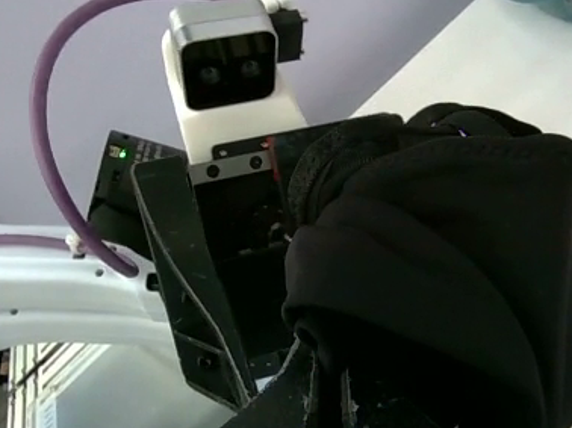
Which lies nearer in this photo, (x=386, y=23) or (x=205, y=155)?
(x=205, y=155)

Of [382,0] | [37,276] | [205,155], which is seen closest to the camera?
[205,155]

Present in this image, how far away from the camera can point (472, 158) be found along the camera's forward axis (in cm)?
13.4

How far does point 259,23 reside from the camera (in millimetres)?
251

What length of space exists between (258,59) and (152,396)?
1.881 ft

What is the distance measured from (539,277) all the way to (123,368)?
2.491ft

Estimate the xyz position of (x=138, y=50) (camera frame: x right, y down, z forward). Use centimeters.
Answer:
(-15.8, -17.6, 66.8)

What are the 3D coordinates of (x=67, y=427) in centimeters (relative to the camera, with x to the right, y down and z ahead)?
(-30.3, 29.7, 82.9)

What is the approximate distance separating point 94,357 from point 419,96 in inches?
22.90

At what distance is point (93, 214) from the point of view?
1.116 feet

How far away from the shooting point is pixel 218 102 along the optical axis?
10.95 inches

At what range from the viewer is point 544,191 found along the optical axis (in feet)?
0.43

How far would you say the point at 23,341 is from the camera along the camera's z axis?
472 millimetres

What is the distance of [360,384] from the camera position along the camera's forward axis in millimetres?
101

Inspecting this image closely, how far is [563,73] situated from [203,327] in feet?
1.49

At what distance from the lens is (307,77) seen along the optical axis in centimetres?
74.5

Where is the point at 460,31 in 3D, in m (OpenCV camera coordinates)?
(0.199, -0.208, 0.670)

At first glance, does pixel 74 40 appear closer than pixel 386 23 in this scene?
Yes

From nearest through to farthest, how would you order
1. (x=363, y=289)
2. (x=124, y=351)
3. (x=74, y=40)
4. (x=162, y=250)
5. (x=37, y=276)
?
(x=363, y=289), (x=162, y=250), (x=37, y=276), (x=74, y=40), (x=124, y=351)

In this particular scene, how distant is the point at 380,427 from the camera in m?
0.08

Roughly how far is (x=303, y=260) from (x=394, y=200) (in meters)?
0.03

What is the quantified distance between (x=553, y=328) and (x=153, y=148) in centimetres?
26.7

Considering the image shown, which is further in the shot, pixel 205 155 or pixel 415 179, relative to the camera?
pixel 205 155
